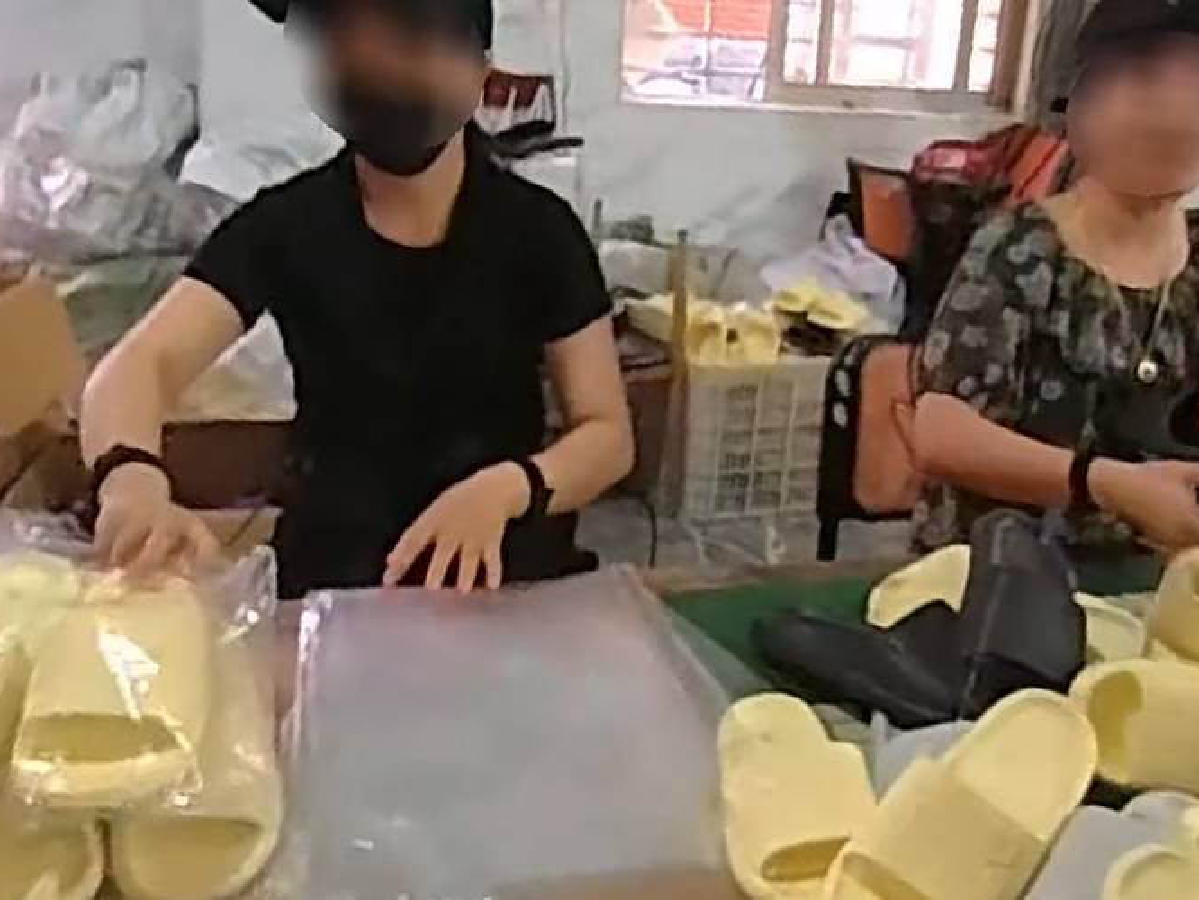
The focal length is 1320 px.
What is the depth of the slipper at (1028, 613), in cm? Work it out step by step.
Edges: (995, 509), (995, 701)
Real size across the line of sight: about 16.1 cm
Size in pixels = 701 - 509 = 192 px
Distance = focal length * real size / size in pixels = 1320 * 16.1 / 192 = 110.7 cm
